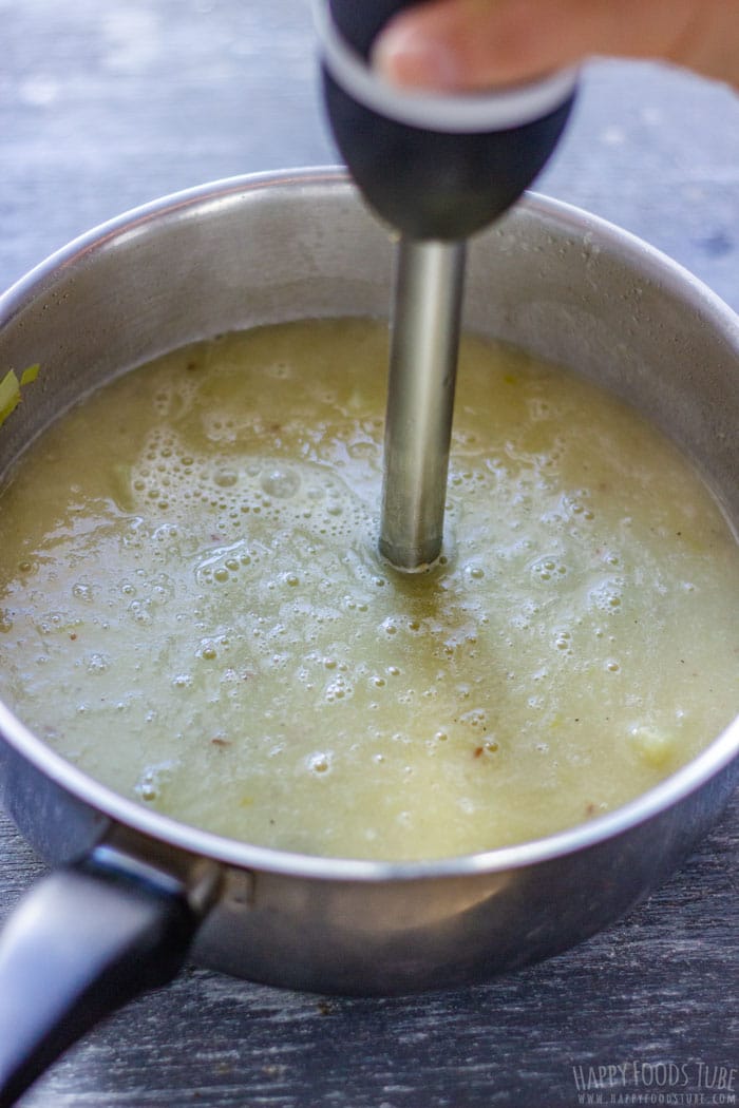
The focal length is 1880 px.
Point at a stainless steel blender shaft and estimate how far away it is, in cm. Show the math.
Location: (419, 398)
Endpoints: (409, 568), (432, 242)
Size in pixels = √((432 - 409)² + (568 - 242)²) = 327 px
True size ≈ 10.5 cm
Depth = focal length · true size / size in pixels = 1880 · 10.5 / 327 = 60.4 cm
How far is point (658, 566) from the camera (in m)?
0.679
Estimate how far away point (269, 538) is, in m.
0.677
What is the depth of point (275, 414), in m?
0.732
